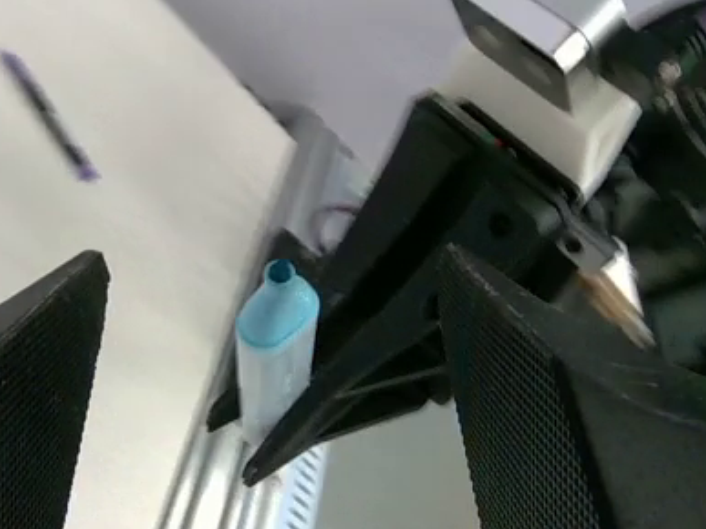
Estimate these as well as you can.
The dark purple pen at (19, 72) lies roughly 44.5 centimeters from the fingertips.
